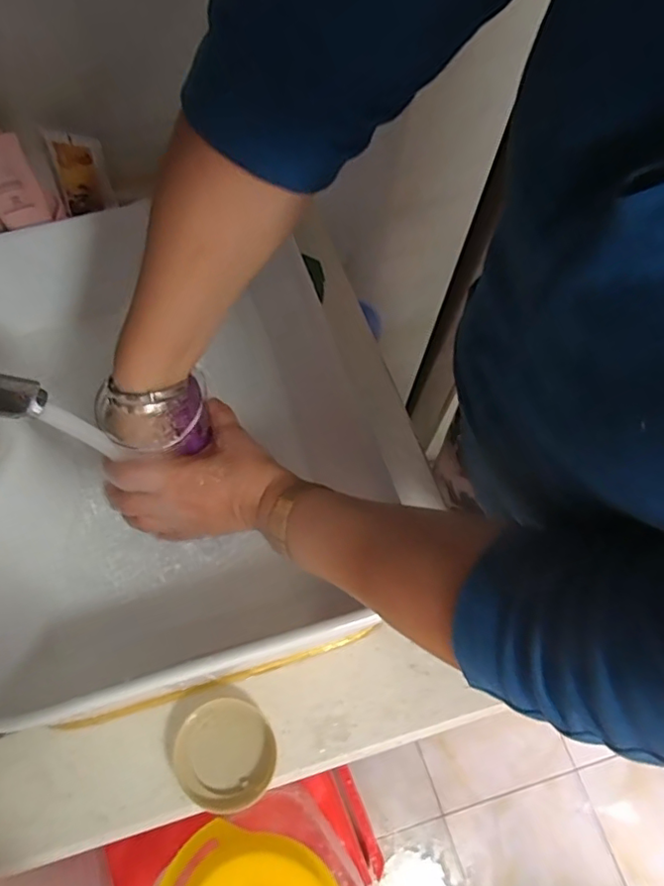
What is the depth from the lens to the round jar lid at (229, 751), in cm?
48.1
